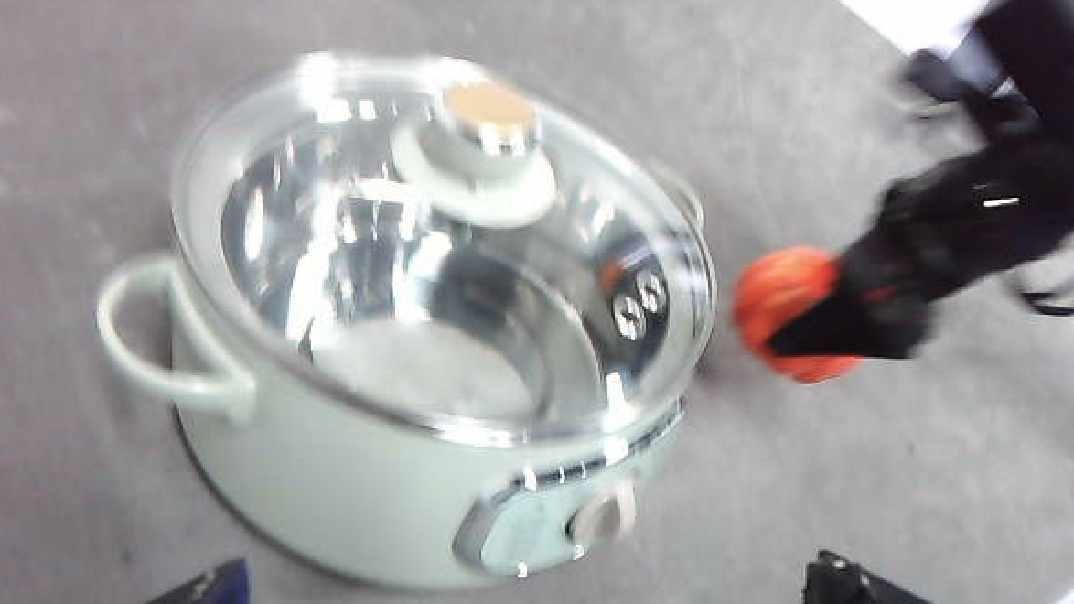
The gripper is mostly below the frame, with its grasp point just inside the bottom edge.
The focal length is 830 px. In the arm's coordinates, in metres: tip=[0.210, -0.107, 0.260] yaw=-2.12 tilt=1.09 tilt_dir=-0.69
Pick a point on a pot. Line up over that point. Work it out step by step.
Pot: pixel (438, 302)
Where the gripper would land: below the image
Error right in the image ≈ 0.000 m
Error up in the image ≈ 0.313 m
Image right, in the arm's axes = (cos(yaw), sin(yaw)) = (cos(-2.12), sin(-2.12)) = (-0.522, -0.853)
Image up, in the arm's axes = (-sin(yaw), cos(yaw)) = (0.853, -0.522)
Move = error right × image right + error up × image up = 0.000 × (-0.522, -0.853) + 0.313 × (0.853, -0.522) = (0.267, -0.163) m
Goal = tip + move = (0.210, -0.107) + (0.267, -0.163) = (0.477, -0.270) m
Length of the move = √(0.267² + (-0.163)²) = 0.313 m
Lined up before the move (within 0.02 m)? 0.313 ≥ 0.02, so no
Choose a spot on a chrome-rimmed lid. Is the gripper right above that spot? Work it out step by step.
Chrome-rimmed lid: pixel (491, 332)
Where the gripper would land: below the image
Error right in the image ≈ 0.033 m
Error up in the image ≈ 0.302 m
Image right, in the arm's axes = (cos(yaw), sin(yaw)) = (cos(-2.12), sin(-2.12)) = (-0.522, -0.853)
Image up, in the arm's axes = (-sin(yaw), cos(yaw)) = (0.853, -0.522)
Move = error right × image right + error up × image up = 0.033 × (-0.522, -0.853) + 0.302 × (0.853, -0.522) = (0.240, -0.186) m
Goal = tip + move = (0.210, -0.107) + (0.240, -0.186) = (0.450, -0.293) m
Length of the move = √(0.240² + (-0.186)²) = 0.304 m
Lined up (within 0.02 m)? 0.304 ≥ 0.02, so no
